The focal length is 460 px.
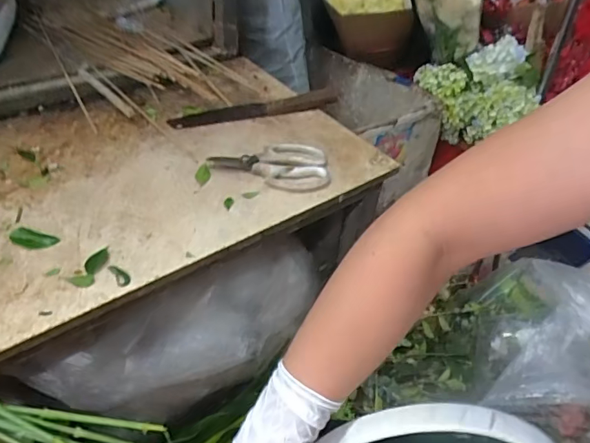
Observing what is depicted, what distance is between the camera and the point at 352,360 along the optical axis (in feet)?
1.092

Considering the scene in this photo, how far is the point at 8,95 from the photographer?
0.744 m

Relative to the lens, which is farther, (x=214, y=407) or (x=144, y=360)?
(x=214, y=407)

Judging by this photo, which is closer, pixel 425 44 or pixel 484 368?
pixel 484 368

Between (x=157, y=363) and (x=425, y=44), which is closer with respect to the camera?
(x=157, y=363)

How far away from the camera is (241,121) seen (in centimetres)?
74.7

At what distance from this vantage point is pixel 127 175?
63.0cm

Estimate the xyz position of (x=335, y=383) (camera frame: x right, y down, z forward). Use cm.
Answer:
(3.0, 11.7, 33.6)

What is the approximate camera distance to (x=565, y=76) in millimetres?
1012

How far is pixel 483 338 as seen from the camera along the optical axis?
0.964 meters

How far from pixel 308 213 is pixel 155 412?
0.361 meters

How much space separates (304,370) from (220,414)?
407 mm

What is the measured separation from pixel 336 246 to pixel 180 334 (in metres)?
0.303

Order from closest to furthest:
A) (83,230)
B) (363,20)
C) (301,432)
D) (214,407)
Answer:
1. (301,432)
2. (83,230)
3. (214,407)
4. (363,20)

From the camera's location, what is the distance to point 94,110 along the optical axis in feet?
2.544

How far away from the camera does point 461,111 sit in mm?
996

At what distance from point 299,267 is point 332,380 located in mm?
451

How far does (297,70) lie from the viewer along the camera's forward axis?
109.3 cm

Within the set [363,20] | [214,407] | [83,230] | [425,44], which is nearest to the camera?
[83,230]

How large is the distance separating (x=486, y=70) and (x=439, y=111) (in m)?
0.118

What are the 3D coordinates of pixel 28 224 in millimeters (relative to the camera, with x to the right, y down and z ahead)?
(-315, 3, 550)

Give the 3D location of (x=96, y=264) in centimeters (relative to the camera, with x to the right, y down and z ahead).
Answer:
(-21.4, 4.6, 50.2)

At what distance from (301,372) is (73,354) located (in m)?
0.339
